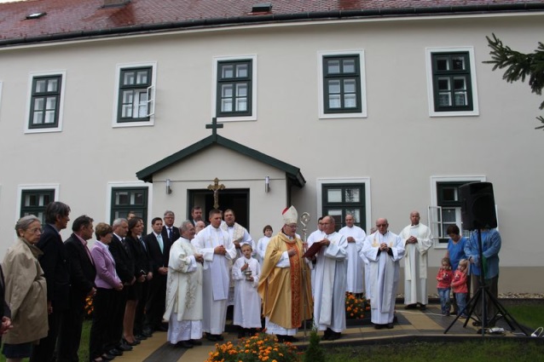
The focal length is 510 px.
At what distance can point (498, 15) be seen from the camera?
44.4 ft

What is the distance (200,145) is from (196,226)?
301cm

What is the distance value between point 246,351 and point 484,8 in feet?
38.2

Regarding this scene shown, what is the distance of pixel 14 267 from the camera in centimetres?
520

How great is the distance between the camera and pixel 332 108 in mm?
13970

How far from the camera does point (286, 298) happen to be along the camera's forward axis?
824cm

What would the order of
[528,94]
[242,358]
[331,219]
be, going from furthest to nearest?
1. [528,94]
2. [331,219]
3. [242,358]

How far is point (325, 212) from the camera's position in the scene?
13.6m

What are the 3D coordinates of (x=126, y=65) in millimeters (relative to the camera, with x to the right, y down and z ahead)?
(-4327, -3451, 15128)

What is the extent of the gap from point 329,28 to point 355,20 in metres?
0.75

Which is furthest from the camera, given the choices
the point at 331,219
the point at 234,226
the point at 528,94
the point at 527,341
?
the point at 528,94

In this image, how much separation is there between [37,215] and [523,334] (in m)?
13.2

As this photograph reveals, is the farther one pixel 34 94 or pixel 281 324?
pixel 34 94

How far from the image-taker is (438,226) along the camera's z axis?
13.1 meters

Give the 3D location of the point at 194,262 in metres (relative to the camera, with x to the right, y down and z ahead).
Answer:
(-1.23, 1.31, 8.11)

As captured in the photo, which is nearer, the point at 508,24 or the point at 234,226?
the point at 234,226

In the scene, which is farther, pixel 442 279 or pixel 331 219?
pixel 442 279

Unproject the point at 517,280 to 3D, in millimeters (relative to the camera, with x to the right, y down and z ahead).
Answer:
(6188, 2518, 12826)

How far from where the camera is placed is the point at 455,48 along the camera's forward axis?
13.9 metres

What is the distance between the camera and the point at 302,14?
46.1 feet

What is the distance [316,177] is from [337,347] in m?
6.71

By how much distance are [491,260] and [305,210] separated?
5810 mm

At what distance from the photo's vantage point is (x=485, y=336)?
23.9 ft
